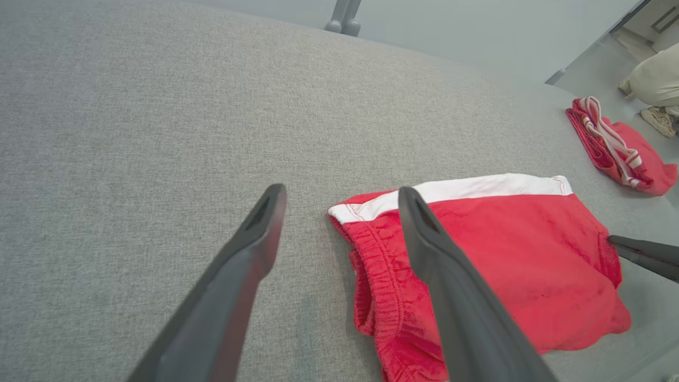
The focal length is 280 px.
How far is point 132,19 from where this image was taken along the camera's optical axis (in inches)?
10.27

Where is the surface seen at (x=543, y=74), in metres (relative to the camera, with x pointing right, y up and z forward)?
(0.764, 0.437, 1.018)

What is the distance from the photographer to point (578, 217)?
0.306 meters

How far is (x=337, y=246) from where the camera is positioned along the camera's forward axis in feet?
0.705

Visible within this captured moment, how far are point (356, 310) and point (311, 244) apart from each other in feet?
0.181

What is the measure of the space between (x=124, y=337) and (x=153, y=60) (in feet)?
0.747

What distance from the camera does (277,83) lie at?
0.275 meters

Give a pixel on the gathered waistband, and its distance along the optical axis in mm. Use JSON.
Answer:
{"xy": [376, 269], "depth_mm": 179}

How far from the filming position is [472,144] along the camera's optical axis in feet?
1.083

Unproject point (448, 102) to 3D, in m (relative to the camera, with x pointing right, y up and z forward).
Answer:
(0.143, 0.116, 0.362)

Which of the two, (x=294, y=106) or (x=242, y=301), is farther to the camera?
(x=294, y=106)

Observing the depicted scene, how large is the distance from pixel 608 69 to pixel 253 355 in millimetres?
3080

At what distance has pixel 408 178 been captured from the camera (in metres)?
0.270

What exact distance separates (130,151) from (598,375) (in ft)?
1.492

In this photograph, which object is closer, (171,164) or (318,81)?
(171,164)

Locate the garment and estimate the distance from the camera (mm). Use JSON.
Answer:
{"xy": [508, 252], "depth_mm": 248}

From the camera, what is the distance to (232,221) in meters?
0.196

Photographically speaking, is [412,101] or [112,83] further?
[412,101]

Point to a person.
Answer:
[662,80]

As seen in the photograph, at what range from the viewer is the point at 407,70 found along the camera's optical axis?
0.374m
